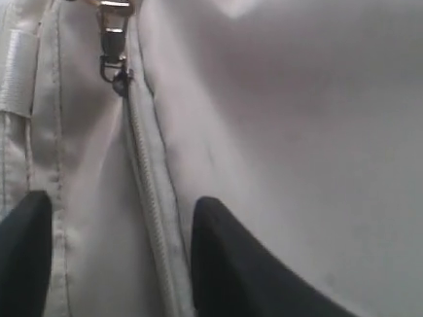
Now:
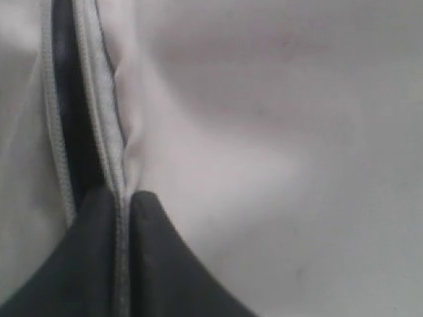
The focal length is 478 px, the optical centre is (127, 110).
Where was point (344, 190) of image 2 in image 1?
[399, 204]
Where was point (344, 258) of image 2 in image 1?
[400, 270]
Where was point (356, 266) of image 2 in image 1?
[412, 279]
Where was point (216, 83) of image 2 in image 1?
[269, 101]
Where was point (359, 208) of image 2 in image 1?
[414, 222]
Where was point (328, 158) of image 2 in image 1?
[381, 172]
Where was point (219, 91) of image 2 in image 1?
[272, 109]
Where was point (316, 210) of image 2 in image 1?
[371, 223]
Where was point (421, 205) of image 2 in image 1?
out of view
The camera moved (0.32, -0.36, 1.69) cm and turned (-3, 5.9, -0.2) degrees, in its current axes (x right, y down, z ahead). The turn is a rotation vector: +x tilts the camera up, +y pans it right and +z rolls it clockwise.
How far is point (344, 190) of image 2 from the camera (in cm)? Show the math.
Same point in image 1: (399, 204)
Lens distortion: small
Corrected for the turn = (399, 204) rotated by (3, -5.9, 0.2) degrees = (335, 175)
Disparity in y = 175 − 190 = -15 px
Pixels from centre = 175 − 110 = 65 px
Depth = (focal length × move down − pixels from centre × move ahead) / disparity = (478 × (-0.36) − 65 × 1.69) / (-15) = (-172.08 − 109.85) / (-15) = -281.93 / (-15) = 18.8 cm
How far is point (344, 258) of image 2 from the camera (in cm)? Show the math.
Same point in image 1: (400, 270)
Lens distortion: small
Corrected for the turn = (400, 270) rotated by (3, -5.9, 0.2) degrees = (334, 236)
Disparity in y = 236 − 258 = -22 px
Pixels from centre = 236 − 110 = 126 px
Depth = (focal length × move down − pixels from centre × move ahead) / disparity = (478 × (-0.36) − 126 × 1.69) / (-22) = (-172.08 − 212.94) / (-22) = -385.02 / (-22) = 17.5 cm
